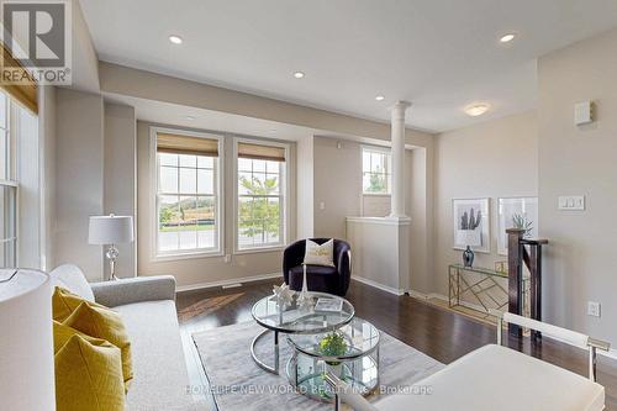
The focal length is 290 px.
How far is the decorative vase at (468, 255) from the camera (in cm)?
459.4
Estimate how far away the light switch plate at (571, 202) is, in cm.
253.3
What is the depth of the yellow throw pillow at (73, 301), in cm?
136.9
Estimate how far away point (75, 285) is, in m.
1.866
